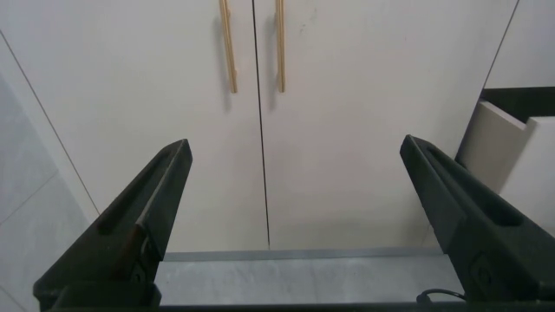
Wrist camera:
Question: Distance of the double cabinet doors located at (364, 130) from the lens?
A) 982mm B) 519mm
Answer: B)

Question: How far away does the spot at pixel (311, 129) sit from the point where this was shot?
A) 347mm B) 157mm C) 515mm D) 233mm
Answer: C)

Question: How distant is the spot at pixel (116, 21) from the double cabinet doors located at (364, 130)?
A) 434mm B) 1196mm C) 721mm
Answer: A)

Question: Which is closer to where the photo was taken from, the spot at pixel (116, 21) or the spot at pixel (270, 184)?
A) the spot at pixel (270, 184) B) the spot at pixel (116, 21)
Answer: B)

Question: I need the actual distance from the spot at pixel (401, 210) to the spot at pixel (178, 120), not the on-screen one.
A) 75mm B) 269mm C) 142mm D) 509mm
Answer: D)

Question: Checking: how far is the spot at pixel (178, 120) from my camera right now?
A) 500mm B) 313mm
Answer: A)

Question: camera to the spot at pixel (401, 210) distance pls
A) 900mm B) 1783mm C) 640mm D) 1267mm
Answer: C)

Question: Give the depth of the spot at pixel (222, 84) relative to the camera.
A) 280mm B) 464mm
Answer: B)

